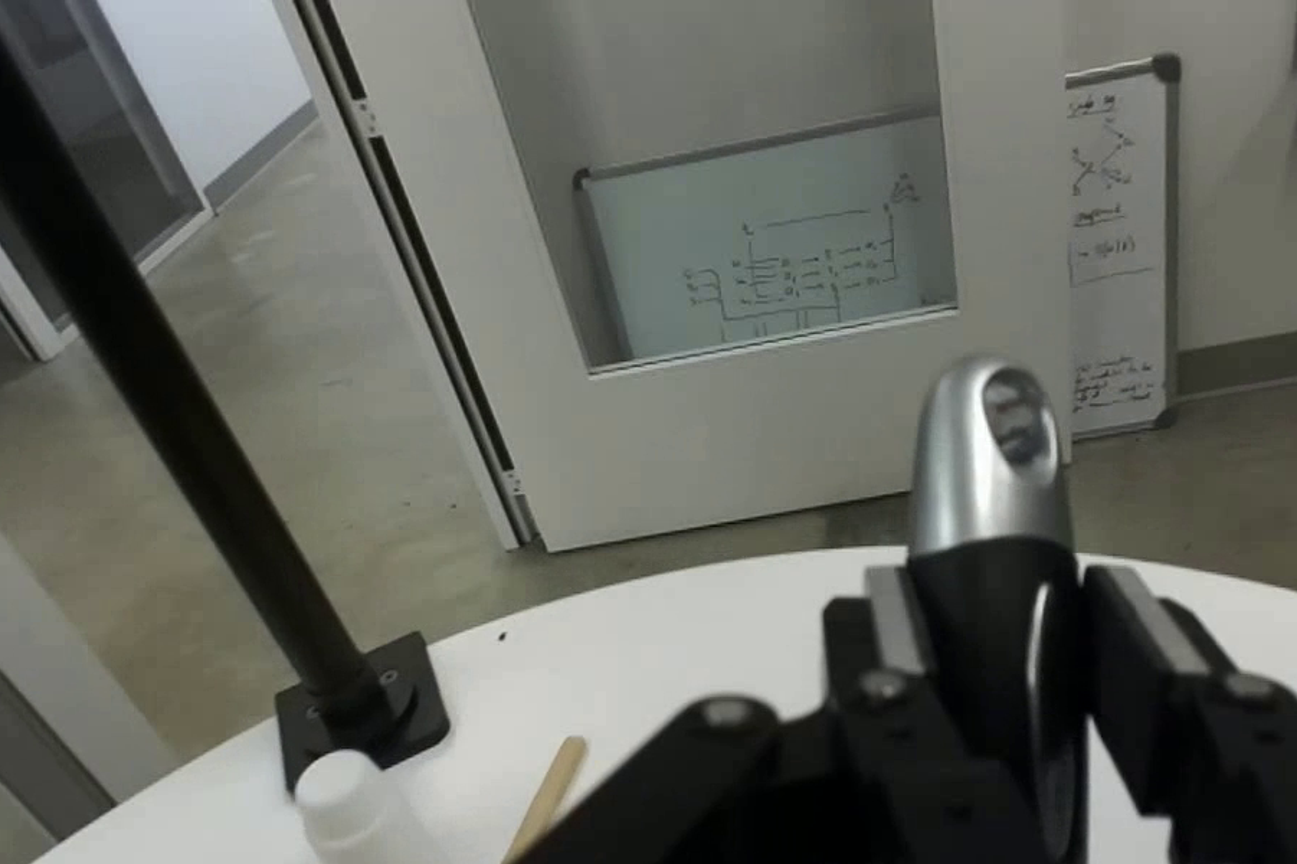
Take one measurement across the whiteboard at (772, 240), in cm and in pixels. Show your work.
Real span ≈ 32.3 cm
Edge pixels: (755, 143), (790, 337)
Apparent span = √((790 - 755)² + (337 - 143)²) = 197 px
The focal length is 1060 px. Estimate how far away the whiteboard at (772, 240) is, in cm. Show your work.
Depth = focal length · real span / apparent span = 1060 · 32.3 / 197 = 173.8 cm
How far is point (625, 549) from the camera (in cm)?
189.4
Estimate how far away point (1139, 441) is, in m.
1.975
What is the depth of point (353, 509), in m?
2.171
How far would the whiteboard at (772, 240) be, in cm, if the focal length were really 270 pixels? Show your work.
Depth = focal length · real span / apparent span = 270 · 32.3 / 197 = 44.3 cm
